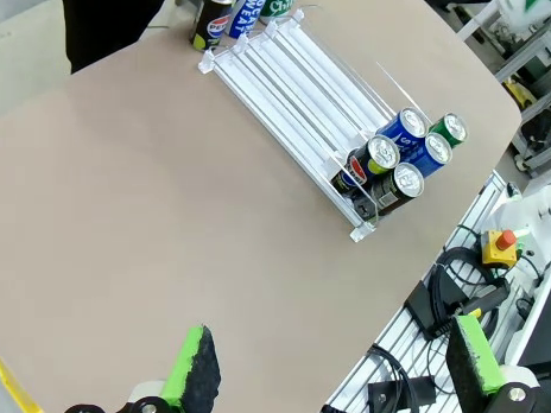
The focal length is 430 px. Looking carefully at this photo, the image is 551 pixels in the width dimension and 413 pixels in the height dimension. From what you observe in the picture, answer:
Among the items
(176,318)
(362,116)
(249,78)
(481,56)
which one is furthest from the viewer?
(481,56)

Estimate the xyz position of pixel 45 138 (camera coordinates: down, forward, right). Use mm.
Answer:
(-94, 534, -319)

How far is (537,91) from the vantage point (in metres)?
2.29

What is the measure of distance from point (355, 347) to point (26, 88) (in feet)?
5.08

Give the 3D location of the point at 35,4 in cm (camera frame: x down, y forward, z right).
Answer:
(-91.5, 159.3, -110.6)

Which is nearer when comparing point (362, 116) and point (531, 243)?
point (362, 116)

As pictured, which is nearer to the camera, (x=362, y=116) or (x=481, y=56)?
(x=362, y=116)

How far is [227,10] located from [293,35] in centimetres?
19.2

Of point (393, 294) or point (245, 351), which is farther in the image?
point (393, 294)

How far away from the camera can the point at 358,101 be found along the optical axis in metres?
0.76

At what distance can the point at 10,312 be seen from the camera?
0.44m

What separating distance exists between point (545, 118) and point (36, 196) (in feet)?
9.02

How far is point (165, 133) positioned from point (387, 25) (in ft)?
1.96

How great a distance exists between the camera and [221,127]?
64.1 cm

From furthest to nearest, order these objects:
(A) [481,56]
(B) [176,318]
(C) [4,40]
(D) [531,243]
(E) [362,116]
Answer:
1. (A) [481,56]
2. (C) [4,40]
3. (D) [531,243]
4. (E) [362,116]
5. (B) [176,318]

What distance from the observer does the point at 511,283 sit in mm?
939

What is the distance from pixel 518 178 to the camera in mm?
2299

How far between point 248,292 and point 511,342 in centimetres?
68.5

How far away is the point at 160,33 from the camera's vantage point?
66.2 centimetres

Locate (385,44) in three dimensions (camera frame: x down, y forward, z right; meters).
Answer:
(-0.354, 0.870, 0.236)

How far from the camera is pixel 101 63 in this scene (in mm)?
602

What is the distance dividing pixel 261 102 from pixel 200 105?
102 millimetres

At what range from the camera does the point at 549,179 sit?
6.864 feet
